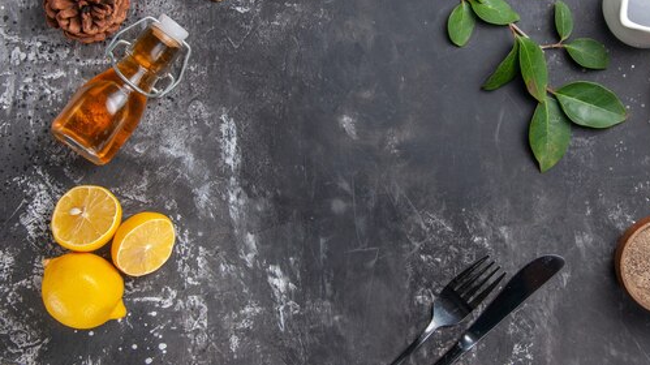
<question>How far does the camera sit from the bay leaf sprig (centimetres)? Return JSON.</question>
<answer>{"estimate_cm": 95.4}</answer>
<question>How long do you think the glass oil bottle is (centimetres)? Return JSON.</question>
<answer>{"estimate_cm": 12.2}</answer>
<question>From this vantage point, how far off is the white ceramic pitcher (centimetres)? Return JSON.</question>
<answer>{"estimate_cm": 93.6}</answer>
